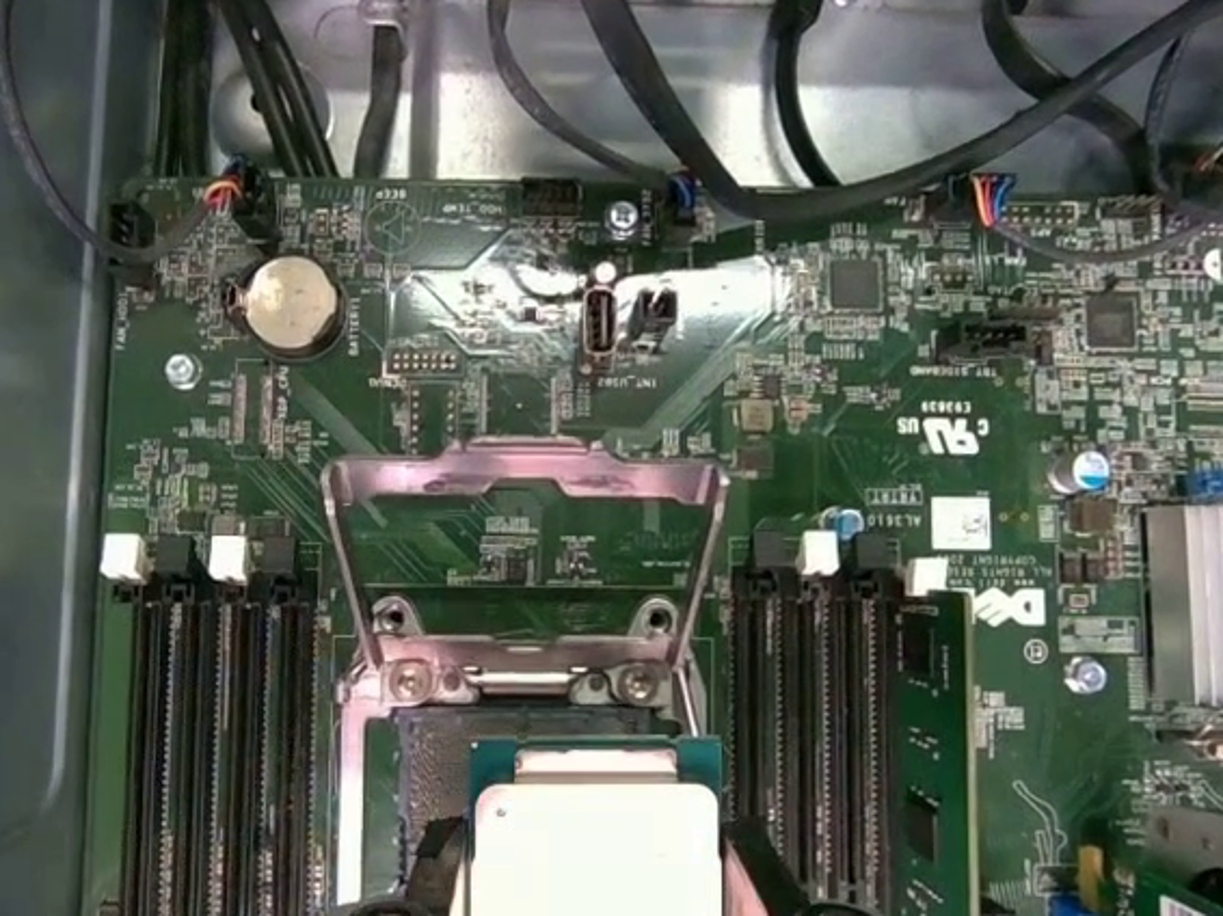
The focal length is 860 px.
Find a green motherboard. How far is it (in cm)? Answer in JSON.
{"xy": [897, 381], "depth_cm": 18.9}
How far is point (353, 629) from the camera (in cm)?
18.1
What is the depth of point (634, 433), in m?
0.186
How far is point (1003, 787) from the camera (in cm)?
18.2
